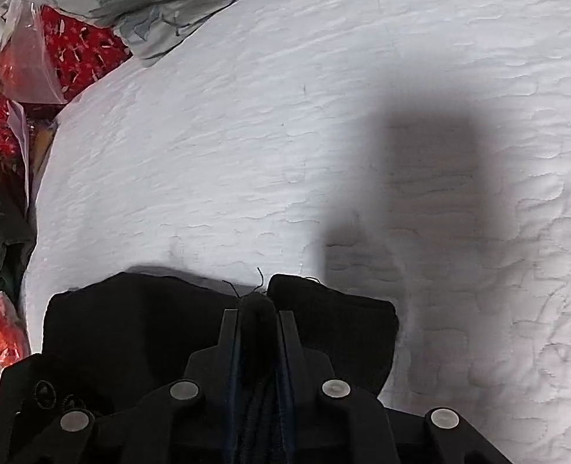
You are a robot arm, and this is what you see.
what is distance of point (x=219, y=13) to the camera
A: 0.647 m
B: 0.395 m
B: 0.395 m
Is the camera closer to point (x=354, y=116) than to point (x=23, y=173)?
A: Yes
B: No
A: Yes
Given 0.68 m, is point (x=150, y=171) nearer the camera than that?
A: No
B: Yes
B: Yes
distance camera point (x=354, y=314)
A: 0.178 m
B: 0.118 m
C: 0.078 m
A: 0.178 m
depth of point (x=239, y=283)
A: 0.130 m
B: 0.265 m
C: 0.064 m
B: 0.265 m
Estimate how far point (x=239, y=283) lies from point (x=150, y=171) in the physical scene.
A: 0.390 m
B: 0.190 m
B: 0.190 m
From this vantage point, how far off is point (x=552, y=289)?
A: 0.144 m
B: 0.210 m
A: 0.144 m
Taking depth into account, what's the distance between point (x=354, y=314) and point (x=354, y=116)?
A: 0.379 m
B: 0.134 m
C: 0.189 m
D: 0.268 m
B: 0.134 m
